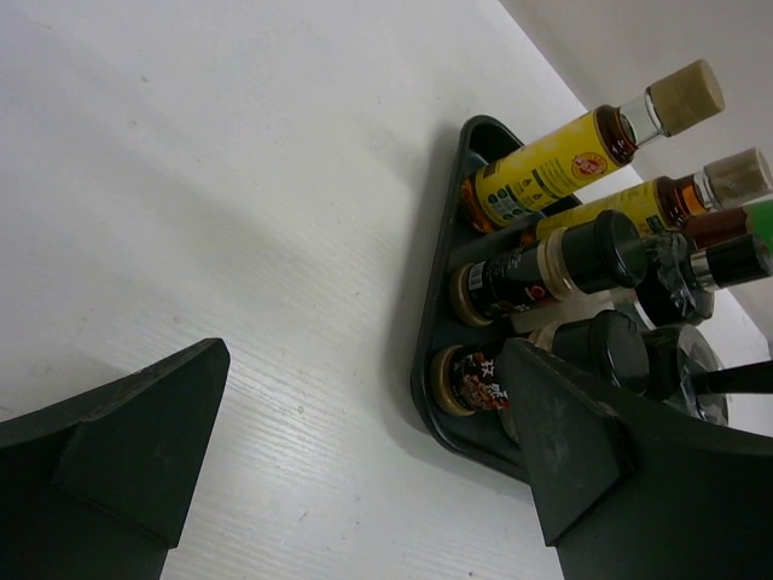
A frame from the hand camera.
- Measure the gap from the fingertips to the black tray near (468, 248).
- 19.2 cm
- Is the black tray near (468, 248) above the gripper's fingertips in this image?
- yes
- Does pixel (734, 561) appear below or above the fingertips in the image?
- below
